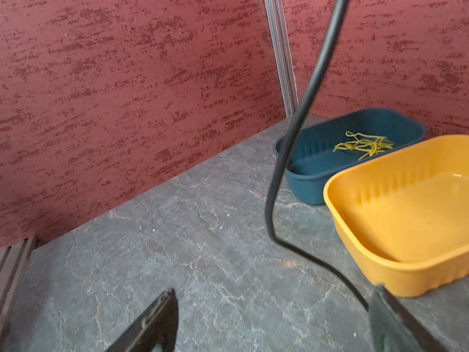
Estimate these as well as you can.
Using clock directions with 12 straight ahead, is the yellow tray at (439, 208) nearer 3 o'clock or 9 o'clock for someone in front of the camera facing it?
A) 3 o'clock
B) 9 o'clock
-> B
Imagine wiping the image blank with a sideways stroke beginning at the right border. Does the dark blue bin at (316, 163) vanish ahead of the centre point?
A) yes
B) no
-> A
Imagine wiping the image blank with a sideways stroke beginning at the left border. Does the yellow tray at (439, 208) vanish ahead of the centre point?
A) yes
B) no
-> B
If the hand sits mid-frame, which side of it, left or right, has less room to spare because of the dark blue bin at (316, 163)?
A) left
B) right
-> B
